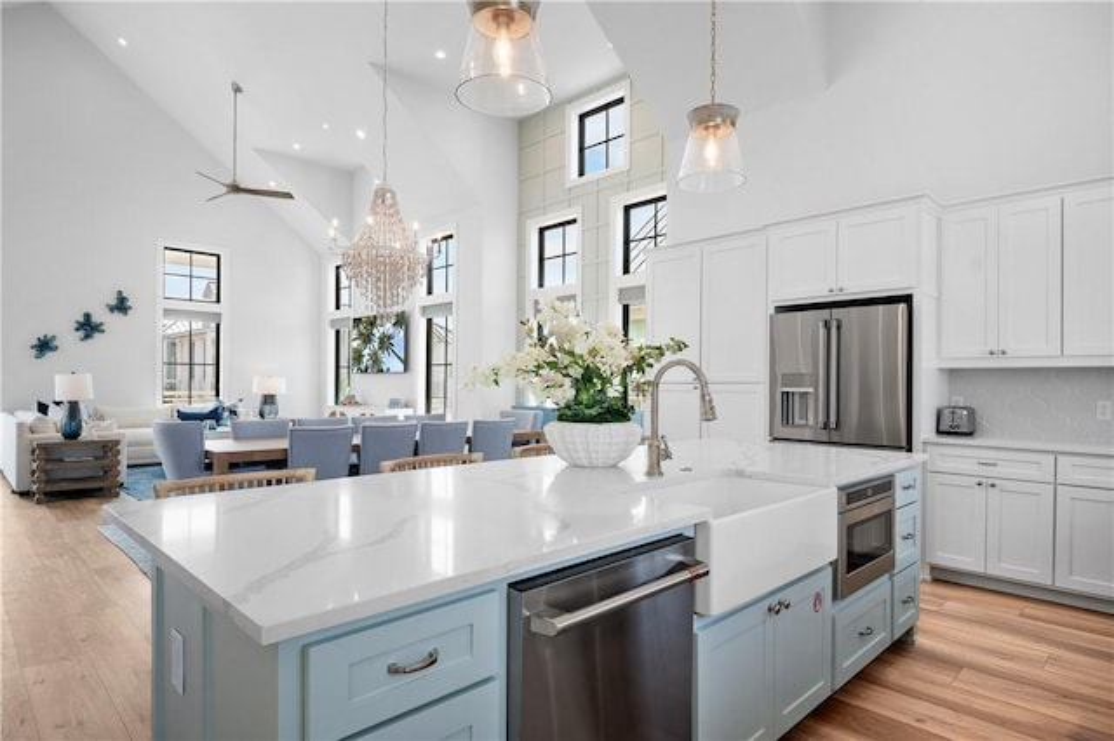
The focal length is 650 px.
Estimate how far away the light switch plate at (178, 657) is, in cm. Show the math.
Endpoints: (177, 629), (176, 692)
True span ~ 12.4 cm
Span in pixels = sqrt((177 - 176)**2 + (692 - 629)**2) = 63 px
Distance = focal length * true span / span in pixels = 650 * 12.4 / 63 = 127.9 cm
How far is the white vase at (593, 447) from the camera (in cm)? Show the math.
Endpoints: (544, 436), (642, 436)
True span ~ 33.6 cm
Span in pixels = 642 - 544 = 98 px
Distance = focal length * true span / span in pixels = 650 * 33.6 / 98 = 222.9 cm
